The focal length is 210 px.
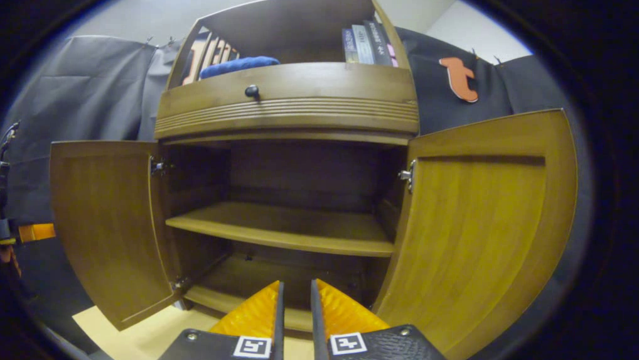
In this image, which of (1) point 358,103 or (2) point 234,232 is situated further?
(2) point 234,232

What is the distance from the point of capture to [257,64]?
1.070 feet

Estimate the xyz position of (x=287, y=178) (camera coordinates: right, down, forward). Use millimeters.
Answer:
(-102, -5, 630)

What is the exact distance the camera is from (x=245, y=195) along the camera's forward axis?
2.123ft

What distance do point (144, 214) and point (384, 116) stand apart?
0.50 meters

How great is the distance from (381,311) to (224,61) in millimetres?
963

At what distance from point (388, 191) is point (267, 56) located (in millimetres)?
745

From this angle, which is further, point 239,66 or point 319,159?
point 319,159

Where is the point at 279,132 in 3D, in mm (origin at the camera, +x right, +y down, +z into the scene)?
(-63, -88, 313)

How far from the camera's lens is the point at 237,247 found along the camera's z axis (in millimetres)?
699

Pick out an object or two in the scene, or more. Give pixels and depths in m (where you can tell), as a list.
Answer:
- wooden shoe cabinet (291, 104): 0.301 m
- bottom board (241, 276): 0.539 m
- pale yellow tabletop (140, 339)
- blue cloth (238, 65): 0.324 m

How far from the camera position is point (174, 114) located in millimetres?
322

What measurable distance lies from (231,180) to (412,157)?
57.7 centimetres

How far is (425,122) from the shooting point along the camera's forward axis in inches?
26.51

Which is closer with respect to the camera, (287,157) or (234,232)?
(234,232)

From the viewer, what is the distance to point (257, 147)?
2.084ft

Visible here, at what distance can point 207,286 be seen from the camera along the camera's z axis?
1.460ft

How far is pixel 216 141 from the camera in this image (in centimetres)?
35.5
